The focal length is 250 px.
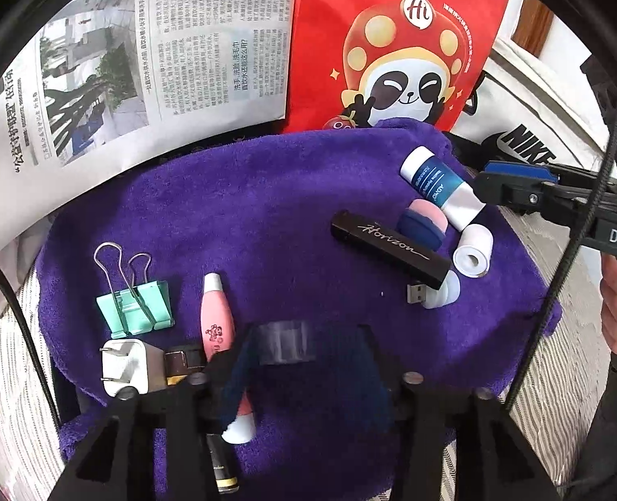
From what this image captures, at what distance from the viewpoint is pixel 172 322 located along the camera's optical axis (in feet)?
0.378

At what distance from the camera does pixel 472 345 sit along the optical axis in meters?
0.134

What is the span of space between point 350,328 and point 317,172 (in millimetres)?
117

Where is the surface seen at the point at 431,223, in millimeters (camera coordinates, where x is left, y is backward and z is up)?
(-86, -158, 20)

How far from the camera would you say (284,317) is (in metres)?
0.130

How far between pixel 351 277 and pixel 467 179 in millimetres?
148

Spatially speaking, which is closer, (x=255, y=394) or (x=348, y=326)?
(x=255, y=394)

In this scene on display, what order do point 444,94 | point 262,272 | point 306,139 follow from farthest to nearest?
point 444,94 → point 306,139 → point 262,272

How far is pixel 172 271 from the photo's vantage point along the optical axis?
133mm

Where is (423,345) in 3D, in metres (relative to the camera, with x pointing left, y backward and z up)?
(-0.070, -0.131, -0.057)

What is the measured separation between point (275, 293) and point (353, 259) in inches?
2.10

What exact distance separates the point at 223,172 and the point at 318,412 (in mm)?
155

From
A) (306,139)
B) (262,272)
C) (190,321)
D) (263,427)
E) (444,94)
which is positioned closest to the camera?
(263,427)

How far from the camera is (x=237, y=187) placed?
163 mm

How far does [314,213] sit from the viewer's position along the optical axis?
169 mm

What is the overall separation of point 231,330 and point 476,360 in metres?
0.156

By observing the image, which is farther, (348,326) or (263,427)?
(348,326)

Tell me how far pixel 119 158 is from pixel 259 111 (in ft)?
0.314

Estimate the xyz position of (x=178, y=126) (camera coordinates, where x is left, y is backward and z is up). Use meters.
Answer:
(0.078, -0.122, 0.077)

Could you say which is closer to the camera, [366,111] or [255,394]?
[255,394]

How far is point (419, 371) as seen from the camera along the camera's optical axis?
0.123 meters

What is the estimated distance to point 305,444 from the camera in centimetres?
9.6

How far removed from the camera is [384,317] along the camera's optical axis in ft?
0.450
